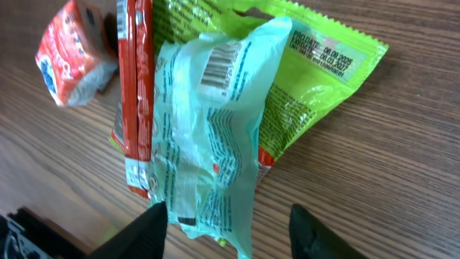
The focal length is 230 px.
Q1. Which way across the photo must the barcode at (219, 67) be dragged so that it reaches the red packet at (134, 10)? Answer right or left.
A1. Left

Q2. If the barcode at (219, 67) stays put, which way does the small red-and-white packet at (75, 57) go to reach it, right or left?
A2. Right

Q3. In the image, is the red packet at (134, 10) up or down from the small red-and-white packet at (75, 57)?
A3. Up

